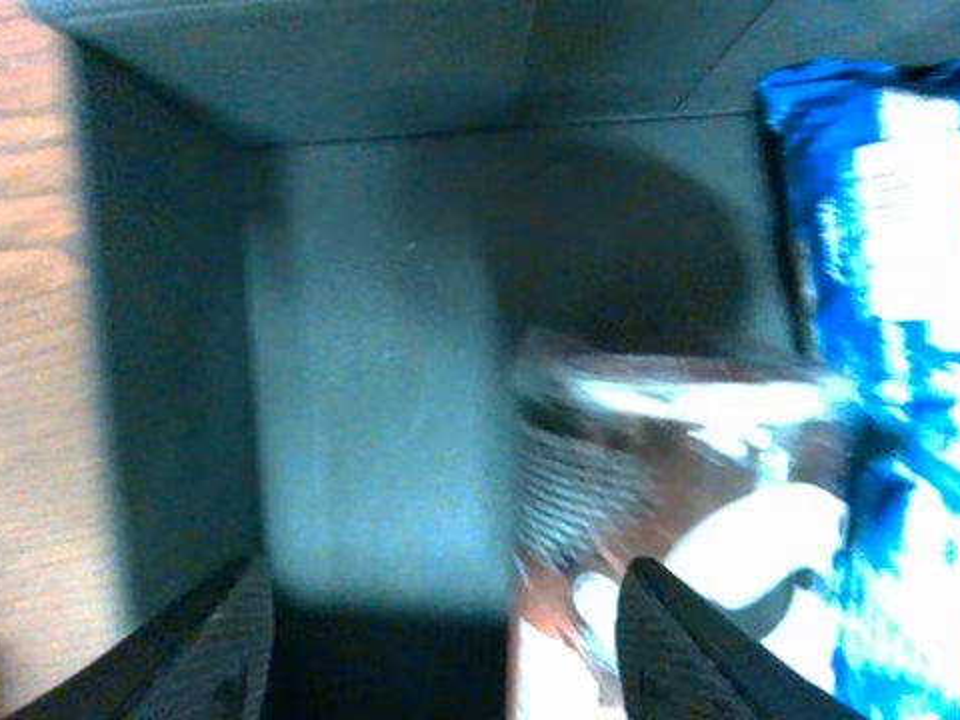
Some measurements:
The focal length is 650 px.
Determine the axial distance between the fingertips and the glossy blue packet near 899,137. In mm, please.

64mm

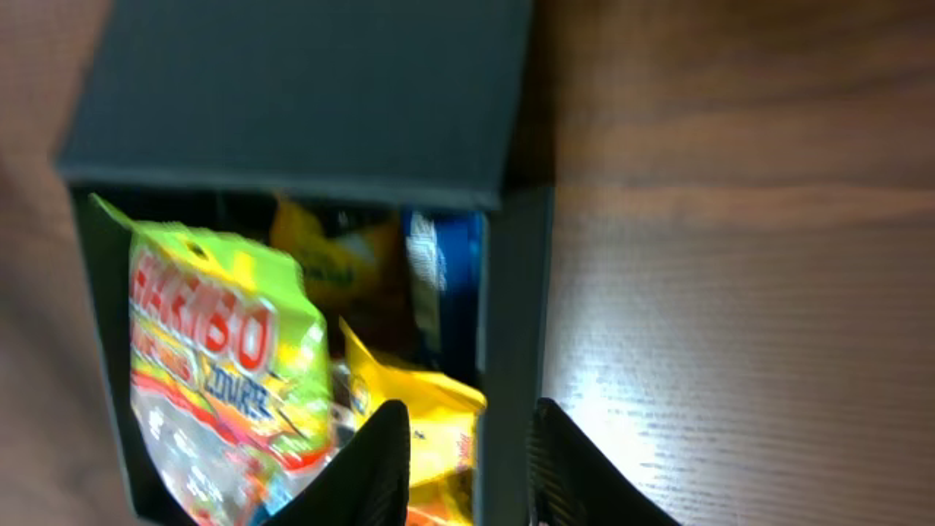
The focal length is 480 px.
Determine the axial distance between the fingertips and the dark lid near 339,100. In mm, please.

90mm

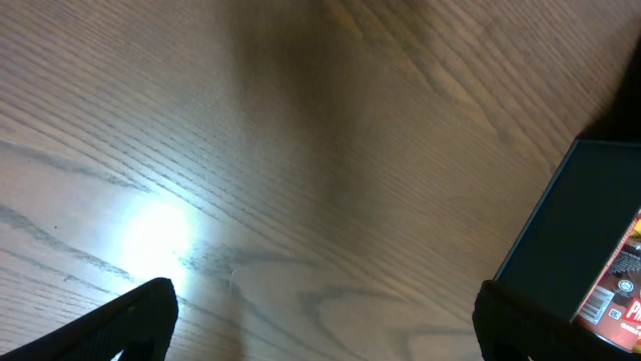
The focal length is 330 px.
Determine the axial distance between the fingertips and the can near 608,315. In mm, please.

157mm

